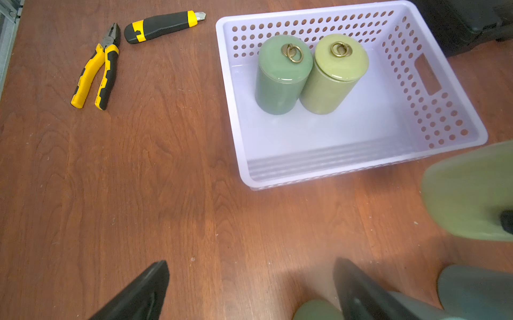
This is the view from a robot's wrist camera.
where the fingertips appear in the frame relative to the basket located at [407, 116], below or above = below
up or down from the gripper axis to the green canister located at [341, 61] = up
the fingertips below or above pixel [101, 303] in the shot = above
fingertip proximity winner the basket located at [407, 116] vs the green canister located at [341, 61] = the green canister
